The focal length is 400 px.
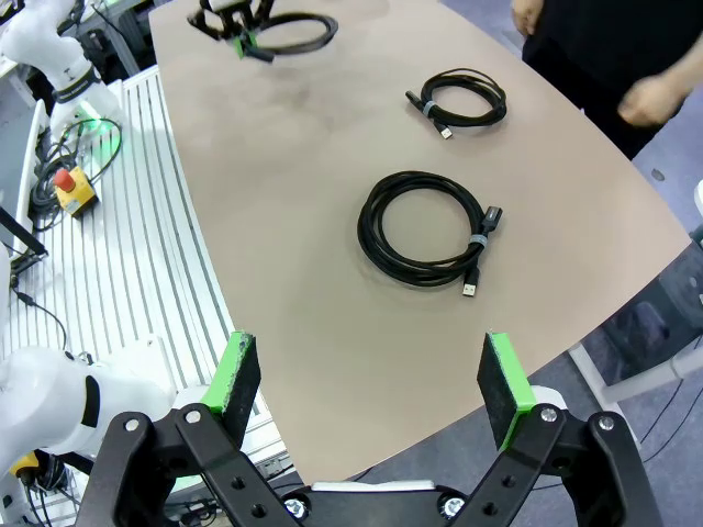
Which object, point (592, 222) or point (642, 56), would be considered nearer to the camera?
point (592, 222)

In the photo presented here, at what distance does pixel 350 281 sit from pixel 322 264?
39mm

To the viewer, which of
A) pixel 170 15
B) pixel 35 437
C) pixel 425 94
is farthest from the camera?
pixel 170 15

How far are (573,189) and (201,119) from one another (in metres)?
0.570

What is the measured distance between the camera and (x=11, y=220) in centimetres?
52.3

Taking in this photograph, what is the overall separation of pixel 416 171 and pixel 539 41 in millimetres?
510

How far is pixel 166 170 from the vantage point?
0.732 m

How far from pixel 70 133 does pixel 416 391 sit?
0.980m

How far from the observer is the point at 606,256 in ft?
1.390

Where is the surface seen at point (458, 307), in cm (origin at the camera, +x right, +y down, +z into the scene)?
(11.2, 3.8, 41.3)

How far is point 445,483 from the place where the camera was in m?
1.089

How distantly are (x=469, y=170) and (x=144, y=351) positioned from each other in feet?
1.797

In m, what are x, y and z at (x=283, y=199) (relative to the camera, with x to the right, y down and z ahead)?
(-0.088, -0.092, 0.491)

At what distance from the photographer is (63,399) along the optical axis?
30.8 centimetres

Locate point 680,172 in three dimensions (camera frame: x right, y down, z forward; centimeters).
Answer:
(173.9, -52.8, 154.4)

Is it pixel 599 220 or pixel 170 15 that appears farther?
pixel 170 15

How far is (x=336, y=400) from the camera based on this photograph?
38.0cm

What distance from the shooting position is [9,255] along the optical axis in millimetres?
605

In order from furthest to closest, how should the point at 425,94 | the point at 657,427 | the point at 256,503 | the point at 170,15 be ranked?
the point at 657,427 > the point at 170,15 > the point at 425,94 > the point at 256,503

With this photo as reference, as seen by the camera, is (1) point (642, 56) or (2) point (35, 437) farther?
(1) point (642, 56)

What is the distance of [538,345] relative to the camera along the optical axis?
38.7 centimetres

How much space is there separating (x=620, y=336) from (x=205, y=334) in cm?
128.7

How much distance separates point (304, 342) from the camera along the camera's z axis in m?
0.409
